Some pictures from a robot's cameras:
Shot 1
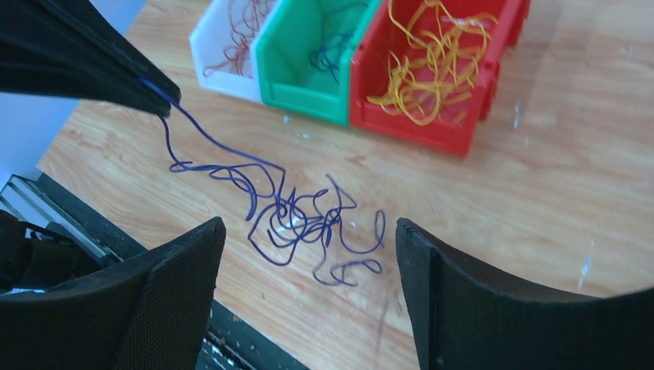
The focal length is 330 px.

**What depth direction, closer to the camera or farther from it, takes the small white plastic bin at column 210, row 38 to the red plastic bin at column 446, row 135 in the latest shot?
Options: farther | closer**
closer

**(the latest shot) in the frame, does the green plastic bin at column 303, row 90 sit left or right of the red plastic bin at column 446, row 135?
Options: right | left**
left

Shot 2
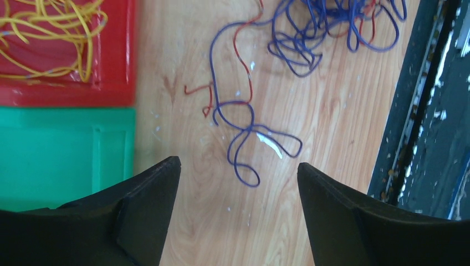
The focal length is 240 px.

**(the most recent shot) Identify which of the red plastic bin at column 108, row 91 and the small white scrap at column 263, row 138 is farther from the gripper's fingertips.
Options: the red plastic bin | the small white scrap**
the red plastic bin

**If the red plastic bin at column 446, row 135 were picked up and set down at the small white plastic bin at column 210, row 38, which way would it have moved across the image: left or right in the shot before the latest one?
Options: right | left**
left

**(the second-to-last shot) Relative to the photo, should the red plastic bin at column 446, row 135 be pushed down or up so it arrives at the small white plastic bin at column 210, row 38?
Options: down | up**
up

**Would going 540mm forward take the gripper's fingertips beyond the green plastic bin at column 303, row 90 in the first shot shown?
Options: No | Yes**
Yes

